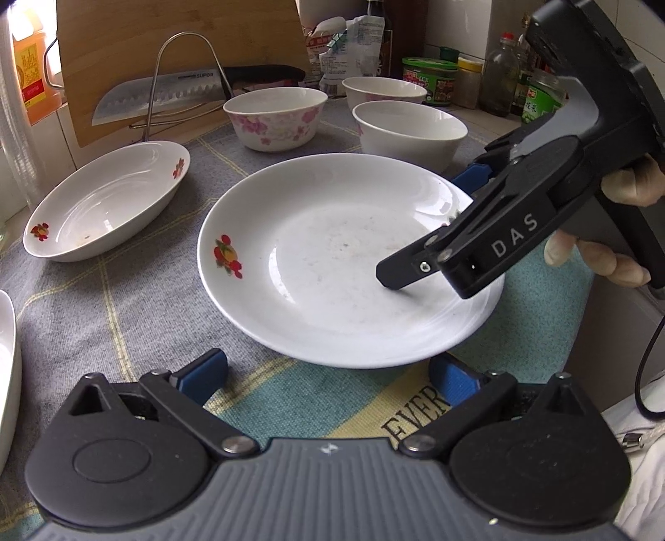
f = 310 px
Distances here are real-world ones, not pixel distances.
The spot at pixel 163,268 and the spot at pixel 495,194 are 20.6 cm apart.
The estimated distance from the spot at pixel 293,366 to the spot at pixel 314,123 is 24.6 cm.
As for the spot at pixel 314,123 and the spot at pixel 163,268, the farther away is the spot at pixel 314,123.
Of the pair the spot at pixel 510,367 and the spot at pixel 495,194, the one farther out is the spot at pixel 510,367.
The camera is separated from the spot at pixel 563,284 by 18.9 cm.
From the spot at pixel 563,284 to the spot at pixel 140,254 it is 32.4 cm.
